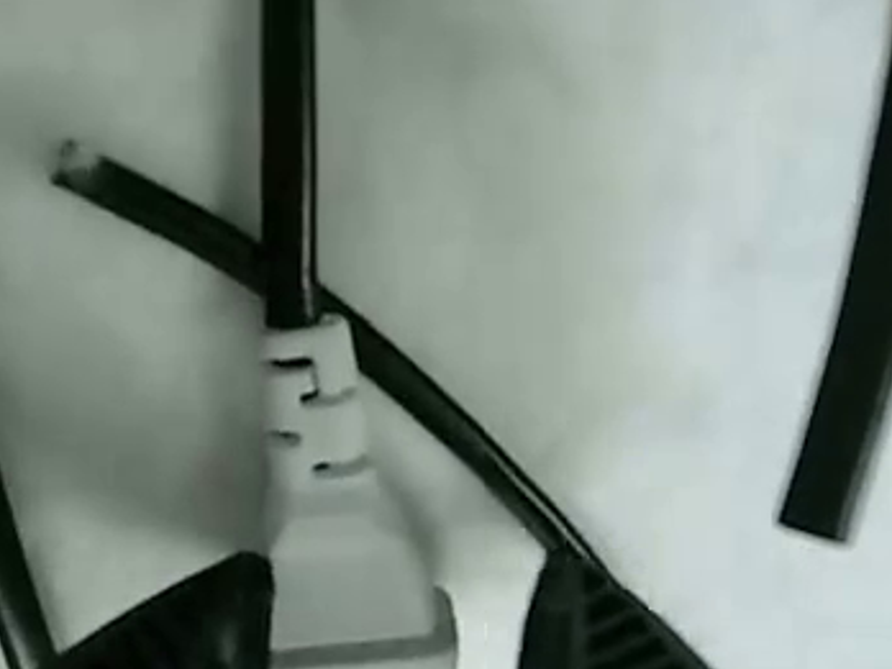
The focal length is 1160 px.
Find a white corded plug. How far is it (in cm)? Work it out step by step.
Location: (362, 613)
Edge pixels: (270, 548), (416, 545)
Size in the image = √((416 − 270)² + (548 − 545)²) = 146 px
Physical size ≈ 1.5 cm
Depth = focal length × physical size ÷ size in the image = 1160 × 1.5 ÷ 146 = 11.9 cm
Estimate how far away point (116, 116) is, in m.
0.107
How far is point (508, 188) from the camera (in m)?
0.114
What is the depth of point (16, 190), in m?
0.108
